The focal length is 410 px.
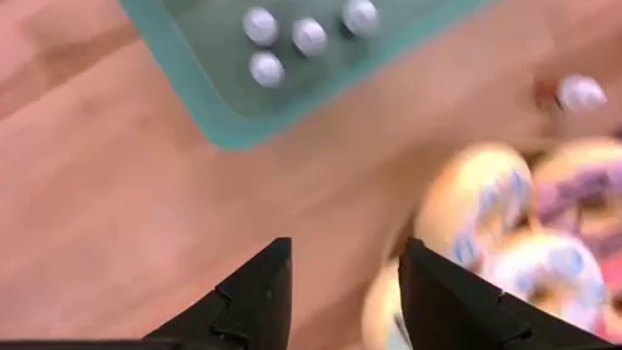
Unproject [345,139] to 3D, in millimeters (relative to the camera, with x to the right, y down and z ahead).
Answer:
(24, -24, 278)

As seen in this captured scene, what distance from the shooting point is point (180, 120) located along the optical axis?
0.890 ft

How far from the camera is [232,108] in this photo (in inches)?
10.70

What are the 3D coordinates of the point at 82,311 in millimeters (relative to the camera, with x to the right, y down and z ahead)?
(-166, 99, 292)

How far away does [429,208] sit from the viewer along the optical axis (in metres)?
0.232

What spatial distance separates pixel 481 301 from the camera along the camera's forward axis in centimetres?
7.1

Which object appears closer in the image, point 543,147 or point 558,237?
point 558,237

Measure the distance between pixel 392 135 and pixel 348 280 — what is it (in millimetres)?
110

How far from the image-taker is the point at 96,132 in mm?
271

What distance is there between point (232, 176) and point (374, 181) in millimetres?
98

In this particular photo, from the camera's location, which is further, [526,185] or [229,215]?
[229,215]

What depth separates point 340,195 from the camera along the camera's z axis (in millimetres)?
286

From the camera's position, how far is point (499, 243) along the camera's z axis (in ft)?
0.837

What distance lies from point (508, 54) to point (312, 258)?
19.4 cm

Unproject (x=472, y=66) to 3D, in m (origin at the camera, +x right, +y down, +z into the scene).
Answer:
(0.109, -0.073, 0.274)

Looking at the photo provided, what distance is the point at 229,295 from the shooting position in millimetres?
71

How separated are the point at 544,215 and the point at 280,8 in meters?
0.215

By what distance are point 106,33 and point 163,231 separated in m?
0.133

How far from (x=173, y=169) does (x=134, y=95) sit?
54mm

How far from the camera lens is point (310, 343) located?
307 mm
